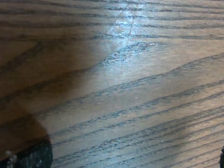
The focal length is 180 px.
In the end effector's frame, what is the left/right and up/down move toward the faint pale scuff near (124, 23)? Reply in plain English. The sideways and vertical offset from the gripper's axis to the faint pale scuff near (124, 23) is 0.6 cm left and 6.2 cm up.
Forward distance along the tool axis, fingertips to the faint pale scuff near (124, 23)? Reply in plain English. Measured along the approach axis, the fingertips are short of the faint pale scuff near (124, 23) by 2.8 cm.
